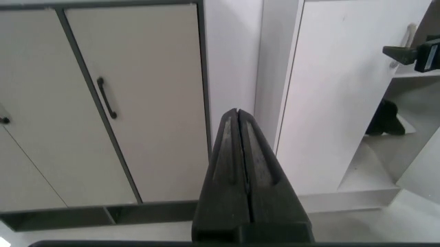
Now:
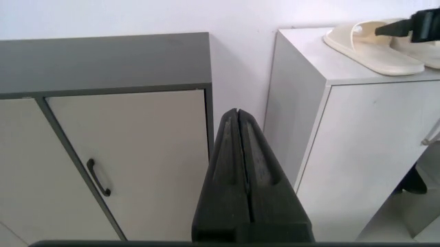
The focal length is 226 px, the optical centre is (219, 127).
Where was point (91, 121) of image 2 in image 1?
[100, 33]
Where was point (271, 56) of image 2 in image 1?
[260, 6]
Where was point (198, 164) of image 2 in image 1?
[194, 79]
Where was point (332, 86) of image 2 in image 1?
out of view
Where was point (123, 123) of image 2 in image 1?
[127, 34]
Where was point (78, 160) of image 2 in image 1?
[89, 79]
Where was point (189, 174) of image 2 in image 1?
[187, 92]
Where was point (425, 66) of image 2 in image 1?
out of view
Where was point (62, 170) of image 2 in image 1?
[75, 89]
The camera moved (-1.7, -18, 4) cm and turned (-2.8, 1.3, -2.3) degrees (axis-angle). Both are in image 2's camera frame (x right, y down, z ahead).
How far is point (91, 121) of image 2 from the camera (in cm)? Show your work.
Same point in image 1: (100, 33)
Lens distortion: small
With the camera's turn undone = (100, 33) rotated by (2.8, -1.3, 2.3) degrees = (95, 13)
Disparity in y = 13 - 121 = -108 px
Pixels from centre = 13 - 127 = -114 px
Depth = (focal length · move down - pixels from centre · move ahead) / disparity = (226 · (-18) - (-114) · 4) / (-108) = (-4068 - (-456)) / (-108) = -3612 / (-108) = 33.4 cm
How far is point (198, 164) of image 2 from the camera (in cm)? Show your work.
Same point in image 1: (194, 79)
Lens distortion: small
With the camera's turn undone = (194, 79) rotated by (2.8, -1.3, 2.3) degrees = (191, 66)
Disparity in y = 66 - 164 = -98 px
Pixels from centre = 66 - 127 = -61 px
Depth = (focal length · move down - pixels from centre · move ahead) / disparity = (226 · (-18) - (-61) · 4) / (-98) = (-4068 - (-244)) / (-98) = -3824 / (-98) = 39.0 cm
